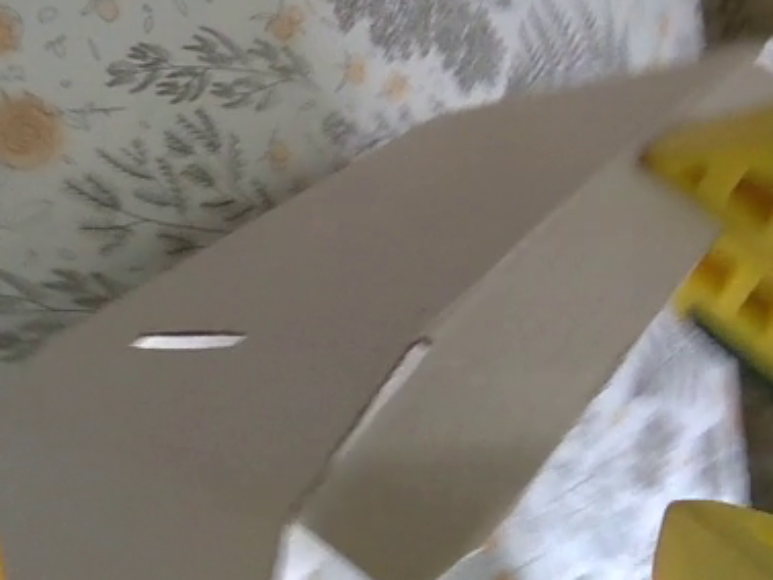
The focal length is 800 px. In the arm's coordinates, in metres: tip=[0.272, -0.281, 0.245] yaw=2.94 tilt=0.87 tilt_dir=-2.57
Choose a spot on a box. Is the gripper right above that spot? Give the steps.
Box: at (265, 398)
Spot straight below the gripper: (239, 523)
Gap right in the picture ~ 0.022 m
Gap up in the picture ~ 0.015 m
Picture right, in the arm's axes = (cos(yaw), sin(yaw)) = (cos(2.94), sin(2.94)) = (-0.980, 0.200)
Picture up, in the arm's axes = (-sin(yaw), cos(yaw)) = (-0.200, -0.980)
Move = gap right * picture right + gap up * picture up = 0.022 * (-0.980, 0.200) + 0.015 * (-0.200, -0.980) = (-0.025, -0.010) m
New position = tip + move = (0.272, -0.281) + (-0.025, -0.010) = (0.247, -0.291) m
Distance to move = sqrt((-0.025)**2 + (-0.010)**2) = 0.027 m
Lined up (within 0.02 m)? 0.027 >= 0.02, so no
